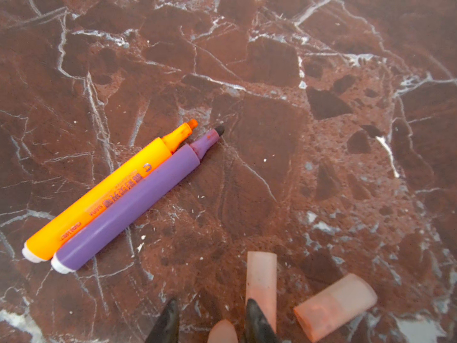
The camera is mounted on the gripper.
(1) What's the real length of the cap at x=350, y=296, longest dimension? Use a full sentence.
Solution: Judging from the image, the cap at x=350, y=296 is about 3.8 centimetres long.
(2) Measure the width of the orange pen at x=59, y=230 from the image. Use a full sentence.
Solution: The width across the orange pen at x=59, y=230 works out to 1.4 centimetres.
(3) So how far away from us is the purple pen at x=78, y=251 in this picture? Use a full sentence.
Solution: The distance from the camera to the purple pen at x=78, y=251 is 11.7 centimetres.
